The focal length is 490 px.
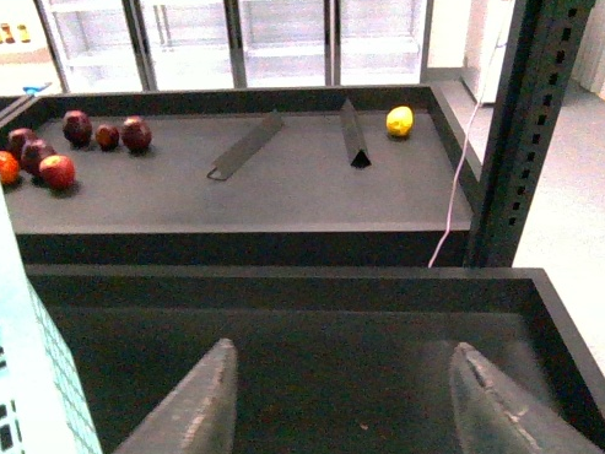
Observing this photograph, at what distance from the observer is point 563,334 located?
2.038 feet

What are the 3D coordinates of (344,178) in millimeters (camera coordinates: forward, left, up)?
(1098, -93, 107)

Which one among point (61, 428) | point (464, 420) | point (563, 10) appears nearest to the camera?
point (464, 420)

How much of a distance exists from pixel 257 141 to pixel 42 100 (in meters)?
0.69

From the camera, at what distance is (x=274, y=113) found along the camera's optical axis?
1367mm

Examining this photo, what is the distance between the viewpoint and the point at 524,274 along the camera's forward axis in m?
0.72

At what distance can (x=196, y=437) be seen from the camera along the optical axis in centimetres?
7.3

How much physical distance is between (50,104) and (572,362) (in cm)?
147.5

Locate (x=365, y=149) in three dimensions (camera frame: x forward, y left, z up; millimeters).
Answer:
(1174, -149, 184)

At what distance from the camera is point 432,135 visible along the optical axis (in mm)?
1274

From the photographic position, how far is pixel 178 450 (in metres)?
0.07

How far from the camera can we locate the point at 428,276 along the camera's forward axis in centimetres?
71.9

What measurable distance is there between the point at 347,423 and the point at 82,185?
0.83 meters

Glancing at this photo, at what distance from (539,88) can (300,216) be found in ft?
1.66

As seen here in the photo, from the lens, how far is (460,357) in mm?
95

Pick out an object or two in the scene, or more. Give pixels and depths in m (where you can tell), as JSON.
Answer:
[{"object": "dark tray", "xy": [314, 442]}, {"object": "black upright post", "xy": [535, 97], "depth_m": 0.586}]

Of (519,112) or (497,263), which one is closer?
(519,112)

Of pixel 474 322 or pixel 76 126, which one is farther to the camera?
pixel 76 126
